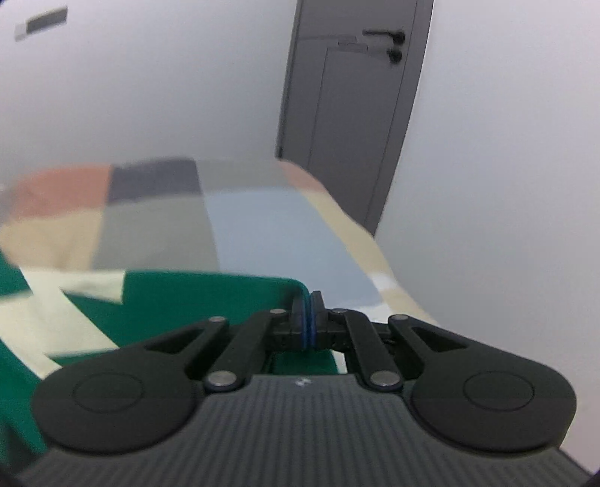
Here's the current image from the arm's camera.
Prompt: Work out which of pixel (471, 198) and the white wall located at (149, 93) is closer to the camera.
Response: pixel (471, 198)

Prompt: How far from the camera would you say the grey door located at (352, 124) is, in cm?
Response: 105.2

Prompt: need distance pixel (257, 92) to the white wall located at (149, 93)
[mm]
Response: 606

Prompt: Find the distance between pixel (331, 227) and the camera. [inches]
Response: 16.3

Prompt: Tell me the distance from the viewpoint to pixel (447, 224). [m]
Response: 0.747

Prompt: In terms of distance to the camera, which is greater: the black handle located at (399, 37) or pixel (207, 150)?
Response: pixel (207, 150)

